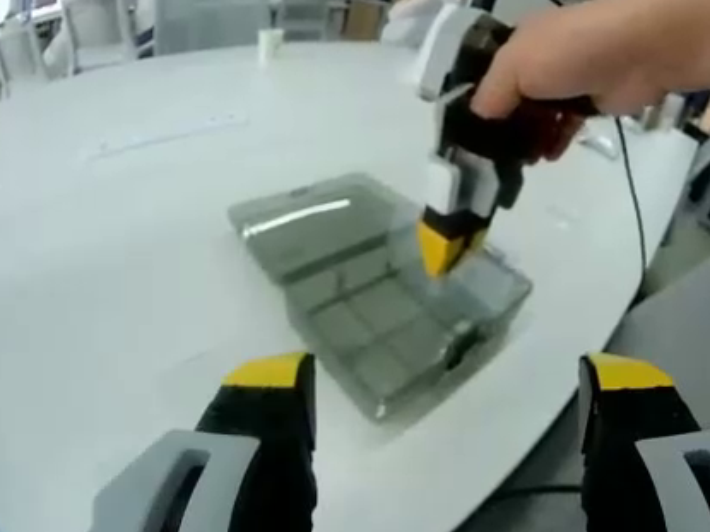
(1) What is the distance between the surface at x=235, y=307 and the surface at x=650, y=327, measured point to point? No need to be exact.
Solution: That's roughly 374 millimeters.
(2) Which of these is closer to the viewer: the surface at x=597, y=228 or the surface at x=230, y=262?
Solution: Going with the surface at x=230, y=262.
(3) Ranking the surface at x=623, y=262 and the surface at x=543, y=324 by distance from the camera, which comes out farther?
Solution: The surface at x=623, y=262.
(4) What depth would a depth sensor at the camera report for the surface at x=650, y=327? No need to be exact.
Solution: 258 millimeters or so.
